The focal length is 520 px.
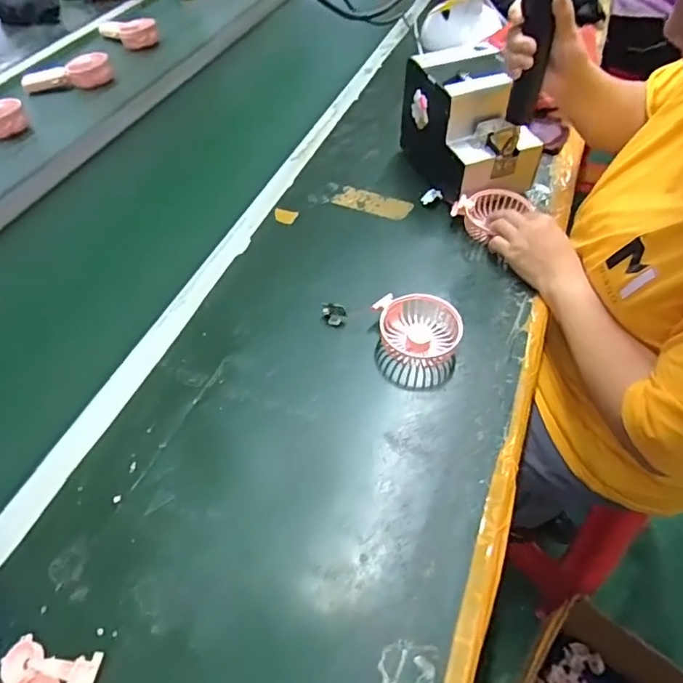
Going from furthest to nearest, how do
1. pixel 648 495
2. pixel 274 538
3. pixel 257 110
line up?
pixel 257 110
pixel 648 495
pixel 274 538

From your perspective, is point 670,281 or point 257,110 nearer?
point 670,281

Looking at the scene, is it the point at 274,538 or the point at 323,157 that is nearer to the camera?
the point at 274,538

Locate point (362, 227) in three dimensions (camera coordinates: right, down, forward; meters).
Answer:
(0.030, -0.158, 0.726)

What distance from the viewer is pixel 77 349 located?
789mm

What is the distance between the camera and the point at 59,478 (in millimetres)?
506

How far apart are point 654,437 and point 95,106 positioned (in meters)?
1.113

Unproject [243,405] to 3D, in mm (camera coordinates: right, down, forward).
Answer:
(-103, 67, 551)

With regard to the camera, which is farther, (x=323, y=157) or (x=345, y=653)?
(x=323, y=157)

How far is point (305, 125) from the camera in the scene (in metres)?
0.974

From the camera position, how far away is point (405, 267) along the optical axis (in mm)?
672

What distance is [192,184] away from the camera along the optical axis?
87.3 cm

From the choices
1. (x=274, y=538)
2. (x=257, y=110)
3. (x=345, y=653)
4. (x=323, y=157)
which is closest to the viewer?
(x=345, y=653)

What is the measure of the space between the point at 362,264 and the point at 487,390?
233 millimetres

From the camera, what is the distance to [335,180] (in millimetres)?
789

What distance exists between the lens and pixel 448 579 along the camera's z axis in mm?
438

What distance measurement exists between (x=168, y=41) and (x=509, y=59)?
93.3 centimetres

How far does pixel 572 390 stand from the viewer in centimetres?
64.4

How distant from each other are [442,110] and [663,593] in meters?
1.023

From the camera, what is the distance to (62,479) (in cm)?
50.5

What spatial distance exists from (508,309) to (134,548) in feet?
1.552

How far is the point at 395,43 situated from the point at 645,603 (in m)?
1.252

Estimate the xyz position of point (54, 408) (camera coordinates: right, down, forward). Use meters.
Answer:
(-0.418, 0.098, 0.760)
